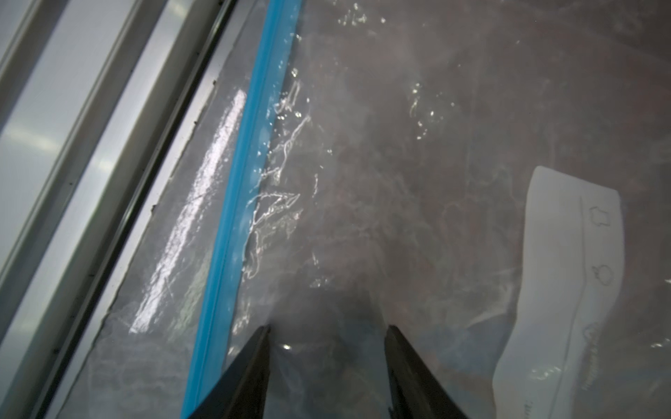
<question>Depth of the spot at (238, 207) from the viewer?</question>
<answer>95 millimeters.</answer>
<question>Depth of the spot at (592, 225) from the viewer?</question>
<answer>124 millimeters.</answer>
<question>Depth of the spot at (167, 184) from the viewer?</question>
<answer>95 millimeters.</answer>
